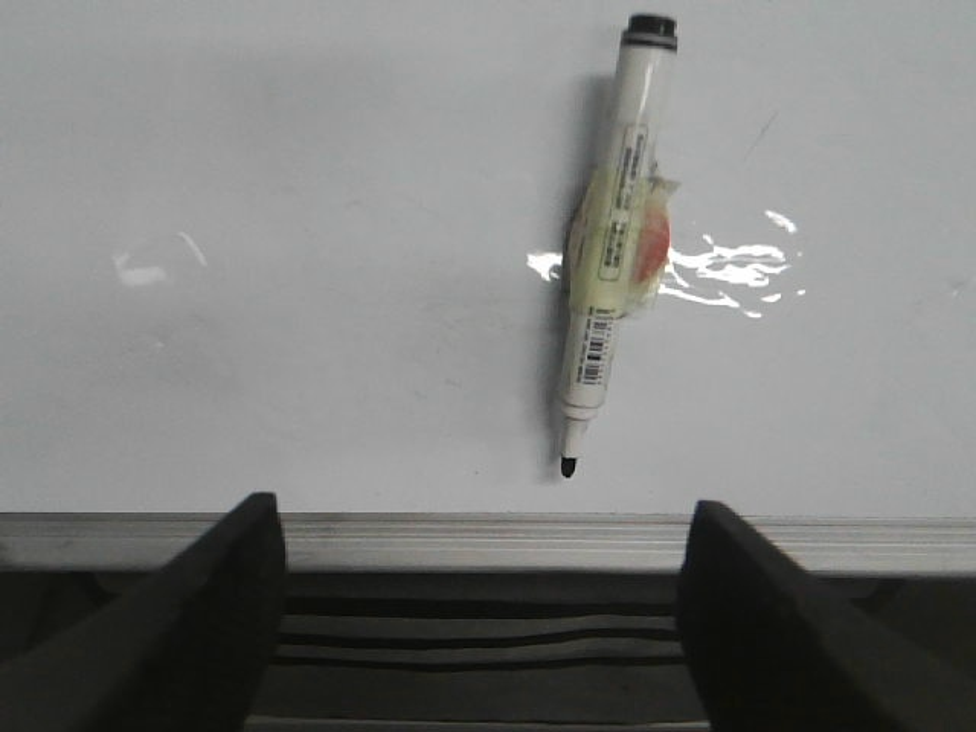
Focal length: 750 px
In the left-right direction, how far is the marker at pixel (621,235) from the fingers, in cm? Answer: 4.0 cm to the right, roughly.
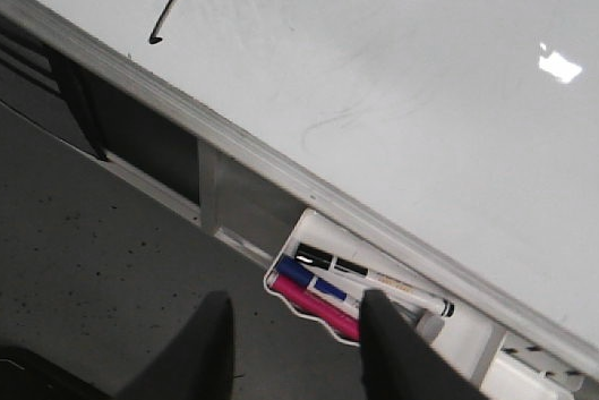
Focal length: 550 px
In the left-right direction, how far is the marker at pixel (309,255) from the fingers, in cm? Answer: 1.0 cm to the right, roughly.
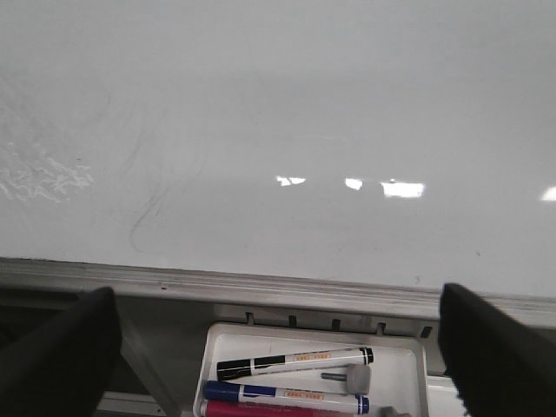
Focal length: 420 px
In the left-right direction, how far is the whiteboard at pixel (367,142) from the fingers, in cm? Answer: 5.3 cm to the right, roughly.
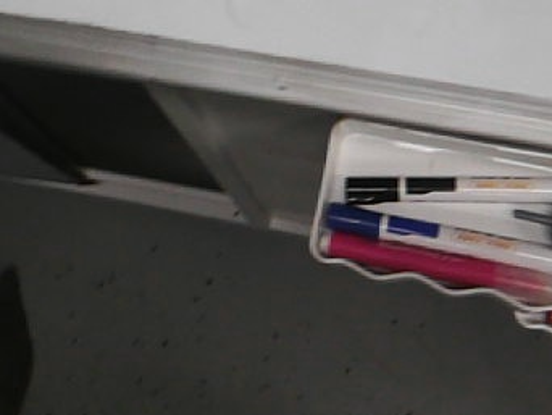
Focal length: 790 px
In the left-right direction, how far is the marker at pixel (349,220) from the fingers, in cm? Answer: 1.5 cm to the right, roughly.
